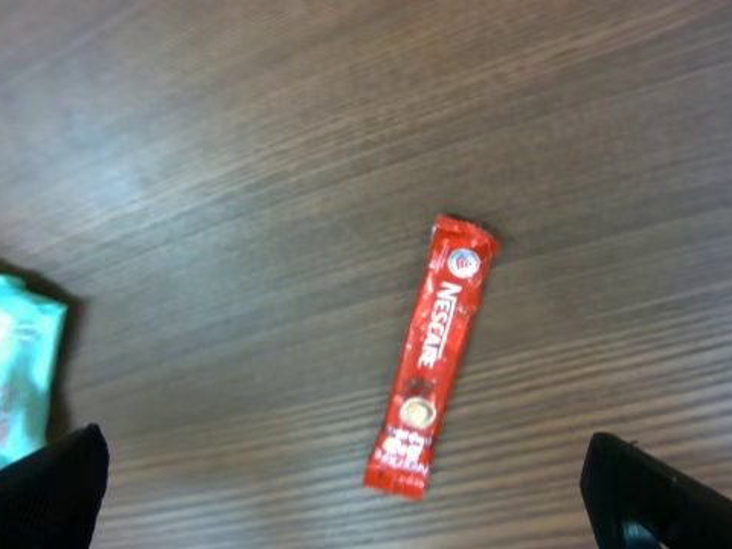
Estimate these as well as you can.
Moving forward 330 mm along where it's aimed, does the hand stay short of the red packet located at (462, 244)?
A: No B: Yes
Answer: A
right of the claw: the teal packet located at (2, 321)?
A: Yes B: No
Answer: B
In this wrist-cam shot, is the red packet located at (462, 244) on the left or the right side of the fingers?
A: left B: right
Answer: B
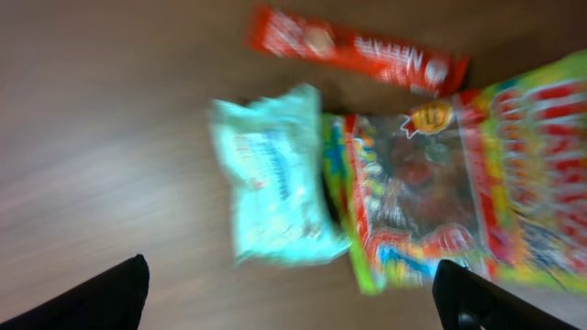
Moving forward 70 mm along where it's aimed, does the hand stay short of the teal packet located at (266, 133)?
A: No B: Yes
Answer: B
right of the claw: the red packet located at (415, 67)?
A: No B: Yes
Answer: B
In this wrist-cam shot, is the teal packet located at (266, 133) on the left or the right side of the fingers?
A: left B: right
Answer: A
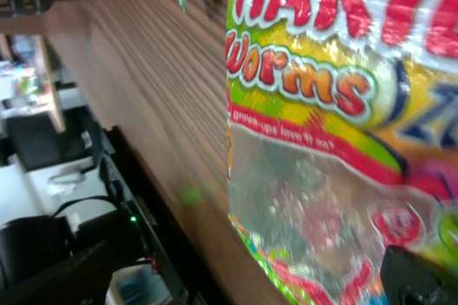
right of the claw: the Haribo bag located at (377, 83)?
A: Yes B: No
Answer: A
